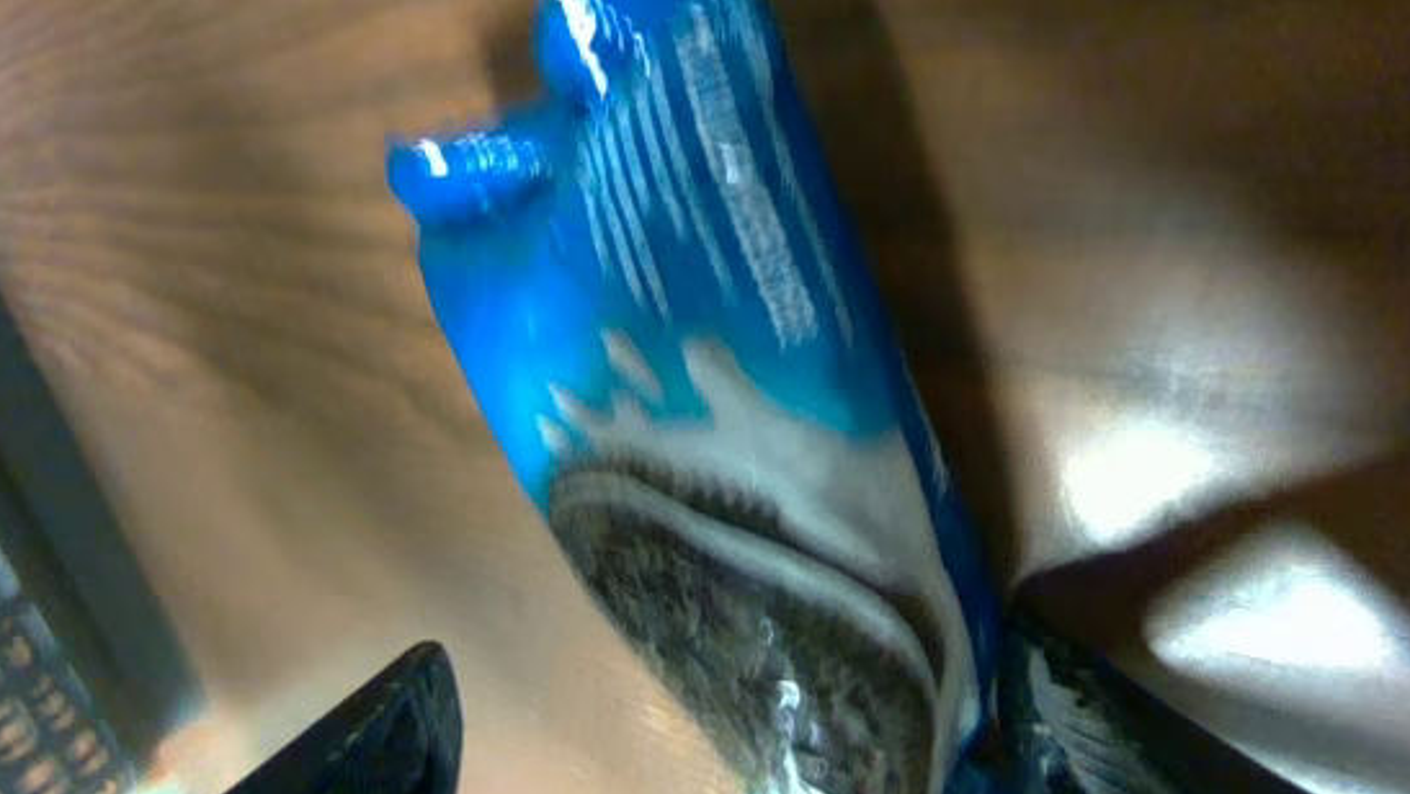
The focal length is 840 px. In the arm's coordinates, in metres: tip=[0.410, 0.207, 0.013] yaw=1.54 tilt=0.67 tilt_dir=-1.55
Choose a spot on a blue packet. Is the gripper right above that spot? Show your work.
Blue packet: at (658, 308)
Where the gripper would land: (704, 703)
Gap right in the picture ≈ -0.004 m
Gap up in the picture ≈ 0.047 m
Picture right, in the arm's axes = (cos(yaw), sin(yaw)) = (cos(1.54), sin(1.54)) = (0.031, 1.000)
Picture up, in the arm's axes = (-sin(yaw), cos(yaw)) = (-1.000, 0.031)
Move = gap right · picture right + gap up · picture up = -0.004 · (0.031, 1.000) + 0.047 · (-1.000, 0.031) = (-0.047, -0.003) m
Target = tip + move = (0.410, 0.207) + (-0.047, -0.003) = (0.363, 0.204) m
Length of the move = √((-0.047)² + (-0.003)²) = 0.047 m
Lined up (within 0.02 m)? 0.047 ≥ 0.02, so no
